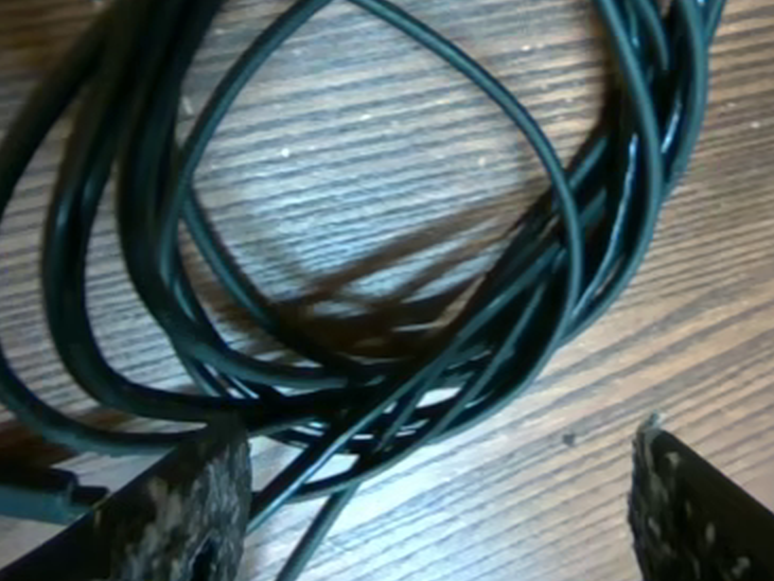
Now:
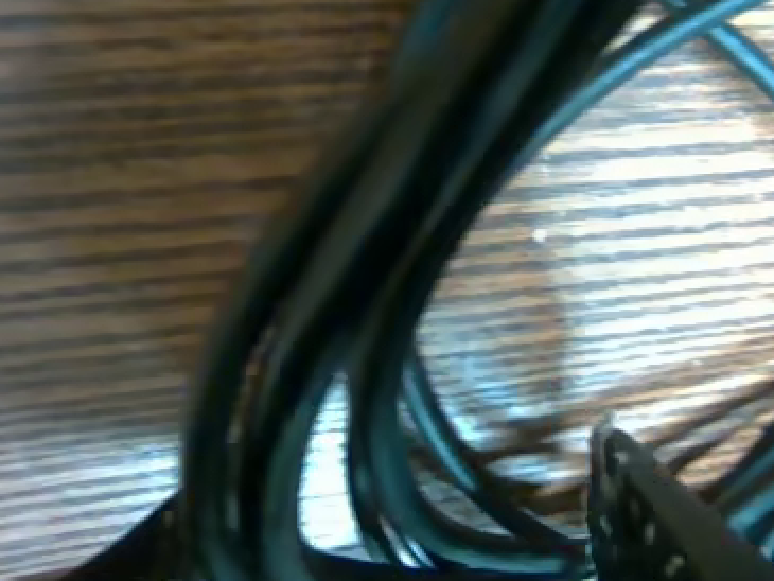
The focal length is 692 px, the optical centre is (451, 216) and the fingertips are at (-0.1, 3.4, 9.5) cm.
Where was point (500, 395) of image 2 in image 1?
[291, 269]
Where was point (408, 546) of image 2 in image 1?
[233, 383]
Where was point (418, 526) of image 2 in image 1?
[244, 364]
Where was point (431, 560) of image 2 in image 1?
[253, 392]
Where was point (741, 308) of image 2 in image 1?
[454, 188]
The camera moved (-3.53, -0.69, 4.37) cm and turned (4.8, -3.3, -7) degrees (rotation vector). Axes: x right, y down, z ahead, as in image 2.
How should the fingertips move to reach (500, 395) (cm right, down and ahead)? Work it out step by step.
Match in image 1: (291, 269)
Lens distortion: small
With the camera's turn undone = (291, 269) rotated by (-4.8, 3.3, 7) degrees = (322, 309)
Disparity in x = 322 − 500 = -178 px
Pixels from centre = 322 − 451 = -129 px
Depth = (focal length × move right − pixels from centre × move ahead) ÷ disparity = (692 × (-3.53) − (-129) × 4.37) ÷ (-178) = (-2442.76 − (-563.73)) ÷ (-178) = -1879.03 ÷ (-178) = 10.6 cm
Right of the camera = (x − centre x) × depth ÷ focal length = (500 − 451) × 10.6 ÷ 692 = 0.8 cm
Down from the camera = (y − centre y) × depth ÷ focal length = (395 − 216) × 10.6 ÷ 692 = 2.7 cm
Offset = (right, down, depth) − fingertips = (0.8, 2.7, 10.6) − (-0.1, 3.4, 9.5) = (0.9, -0.7, 1.1) cm
Is that point where the fingertips would close? maybe
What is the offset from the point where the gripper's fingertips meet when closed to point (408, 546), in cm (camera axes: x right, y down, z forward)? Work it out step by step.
Match in image 1: (233, 383)
Lens distortion: small
With the camera's turn undone = (233, 383) rotated by (-4.8, 3.3, 7) degrees = (249, 416)
Disparity in x = 249 − 408 = -159 px
Pixels from centre = 249 − 451 = -202 px
Depth = (focal length × move right − pixels from centre × move ahead) ÷ disparity = (692 × (-3.53) − (-202) × 4.37) ÷ (-159) = (-2442.76 − (-882.74)) ÷ (-159) = -1560.02 ÷ (-159) = 9.8 cm
Right of the camera = (x − centre x) × depth ÷ focal length = (408 − 451) × 9.8 ÷ 692 = -0.6 cm
Down from the camera = (y − centre y) × depth ÷ focal length = (546 − 216) × 9.8 ÷ 692 = 4.7 cm
Offset = (right, down, depth) − fingertips = (-0.6, 4.7, 9.8) − (-0.1, 3.4, 9.5) = (-0.5, 1.3, 0.3) cm
Is that point where the fingertips would close? maybe
